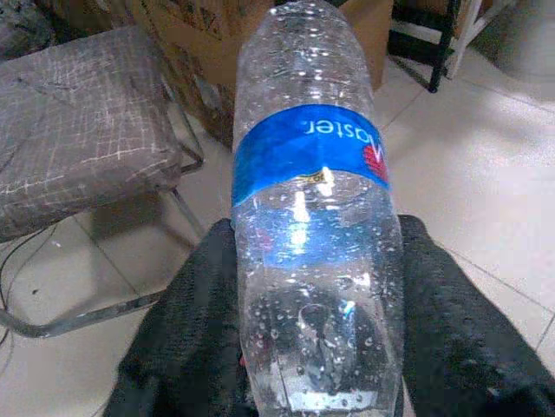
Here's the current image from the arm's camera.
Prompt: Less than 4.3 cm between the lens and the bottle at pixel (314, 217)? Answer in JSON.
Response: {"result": false}

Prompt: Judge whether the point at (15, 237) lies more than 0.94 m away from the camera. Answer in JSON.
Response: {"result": false}

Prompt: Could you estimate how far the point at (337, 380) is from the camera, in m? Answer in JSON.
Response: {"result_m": 0.067}

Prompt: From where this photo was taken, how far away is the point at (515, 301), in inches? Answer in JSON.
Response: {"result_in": 27.0}

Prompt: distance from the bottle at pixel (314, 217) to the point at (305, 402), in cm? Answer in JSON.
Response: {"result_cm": 3.6}

